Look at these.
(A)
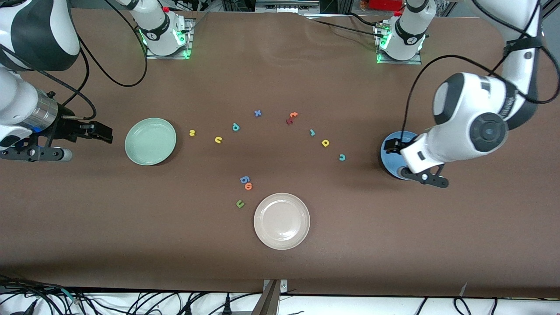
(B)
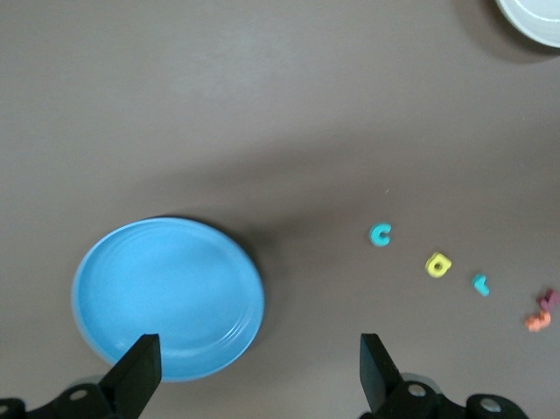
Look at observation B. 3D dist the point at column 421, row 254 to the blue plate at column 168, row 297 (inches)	12
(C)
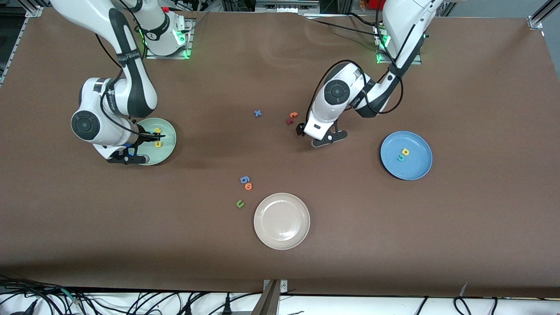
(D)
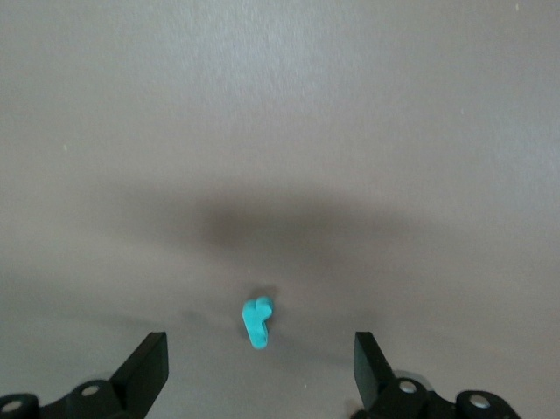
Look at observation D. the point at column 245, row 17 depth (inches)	6
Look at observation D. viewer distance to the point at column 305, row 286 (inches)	7
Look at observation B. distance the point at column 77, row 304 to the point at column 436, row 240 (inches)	16
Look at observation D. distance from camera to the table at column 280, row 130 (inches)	6
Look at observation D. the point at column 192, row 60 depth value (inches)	6
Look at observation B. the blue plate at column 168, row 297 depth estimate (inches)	15
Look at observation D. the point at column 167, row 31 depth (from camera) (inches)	6
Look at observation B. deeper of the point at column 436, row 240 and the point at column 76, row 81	point at column 436, row 240
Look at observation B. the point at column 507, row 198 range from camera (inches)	15
